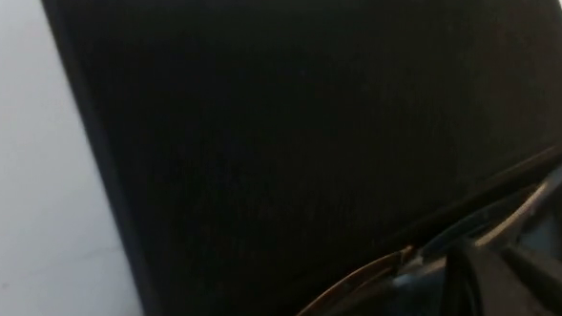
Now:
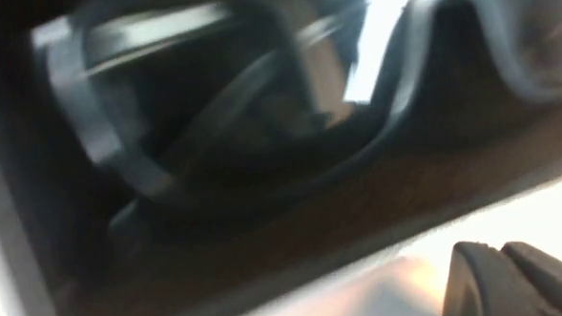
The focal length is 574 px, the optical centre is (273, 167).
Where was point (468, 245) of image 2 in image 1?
on the gripper
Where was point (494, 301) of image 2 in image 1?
on the gripper
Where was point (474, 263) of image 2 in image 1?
on the gripper
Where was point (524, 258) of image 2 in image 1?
on the gripper
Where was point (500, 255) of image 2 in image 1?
on the gripper
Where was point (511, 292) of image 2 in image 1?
on the gripper
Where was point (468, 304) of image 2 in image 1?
on the gripper
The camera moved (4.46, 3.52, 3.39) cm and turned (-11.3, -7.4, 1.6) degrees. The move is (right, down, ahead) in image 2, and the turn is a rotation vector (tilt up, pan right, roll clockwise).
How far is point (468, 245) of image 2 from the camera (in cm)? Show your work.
Match in image 1: it moves with the camera, so can't triangulate
Estimated depth ≈ 11.2 cm
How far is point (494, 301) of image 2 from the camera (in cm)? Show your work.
Match in image 1: it moves with the camera, so can't triangulate
Estimated depth ≈ 8.5 cm
